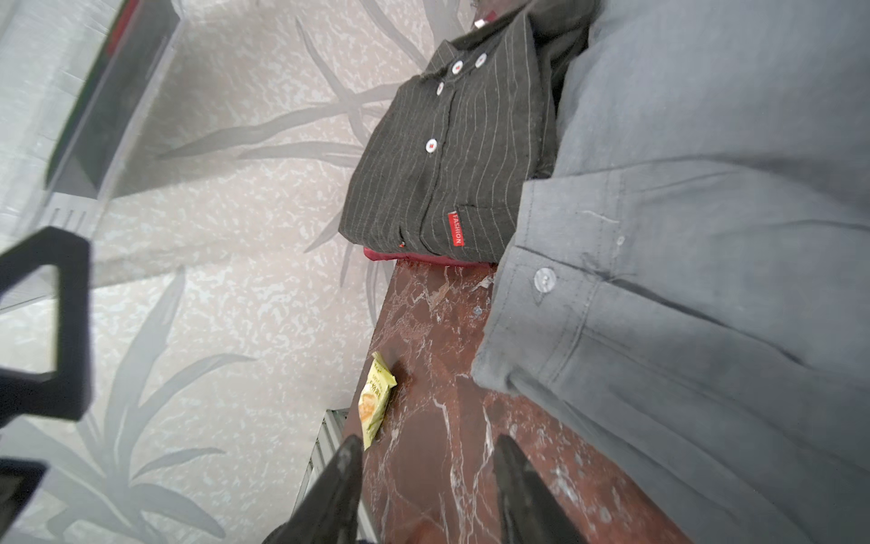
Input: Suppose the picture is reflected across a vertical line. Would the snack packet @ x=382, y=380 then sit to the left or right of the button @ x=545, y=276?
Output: right
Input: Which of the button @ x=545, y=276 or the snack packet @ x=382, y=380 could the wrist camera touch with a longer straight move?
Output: the snack packet
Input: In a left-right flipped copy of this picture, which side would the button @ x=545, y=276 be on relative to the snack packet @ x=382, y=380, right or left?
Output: left
